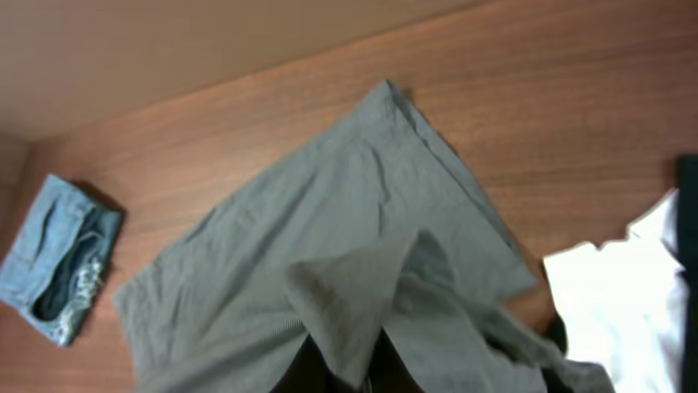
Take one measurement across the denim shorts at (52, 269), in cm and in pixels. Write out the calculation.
True span ~ 21.2 cm
Endpoints: (27, 321), (89, 197)
Span in pixels = sqrt((89 - 27)**2 + (321 - 197)**2) = 139 px
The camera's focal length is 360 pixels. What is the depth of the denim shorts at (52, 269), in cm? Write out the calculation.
Distance from the camera = focal length * true span / span in pixels = 360 * 21.2 / 139 = 54.9 cm
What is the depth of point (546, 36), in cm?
38.3
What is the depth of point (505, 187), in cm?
35.7
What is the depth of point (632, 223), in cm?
30.3
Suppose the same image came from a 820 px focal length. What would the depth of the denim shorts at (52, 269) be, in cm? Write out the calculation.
Distance from the camera = focal length * true span / span in pixels = 820 * 21.2 / 139 = 125.1 cm
